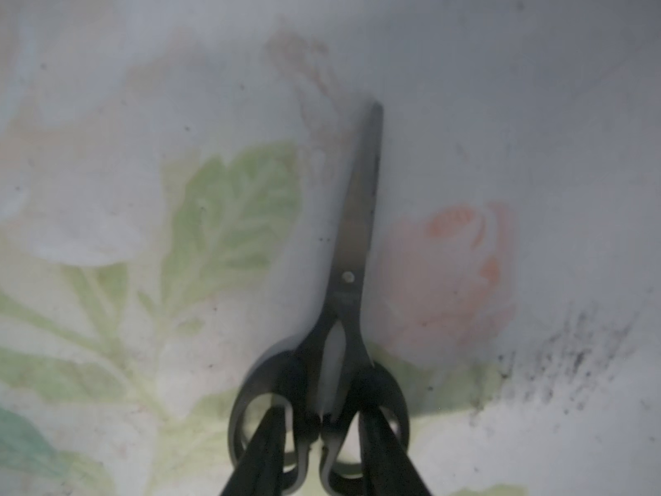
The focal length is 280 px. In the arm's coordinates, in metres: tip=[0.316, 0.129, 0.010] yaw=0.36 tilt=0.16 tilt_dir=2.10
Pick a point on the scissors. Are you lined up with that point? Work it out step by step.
Scissors: at (284, 376)
Where the gripper would land: (314, 412)
Gap right in the image ≈ -0.009 m
Gap up in the image ≈ 0.019 m
Image right, in the arm's axes = (cos(yaw), sin(yaw)) = (cos(0.36), sin(0.36)) = (0.936, 0.352)
Image up, in the arm's axes = (-sin(yaw), cos(yaw)) = (-0.352, 0.936)
Move = gap right * image right + gap up * image up = -0.009 * (0.936, 0.352) + 0.019 * (-0.352, 0.936) = (-0.015, 0.015) m
New position = tip + move = (0.316, 0.129) + (-0.015, 0.015) = (0.301, 0.144) m
Length of the move = sqrt((-0.015)^2 + 0.015^2) = 0.021 m
Lined up (within 0.02 m)? 0.021 >= 0.02, so no
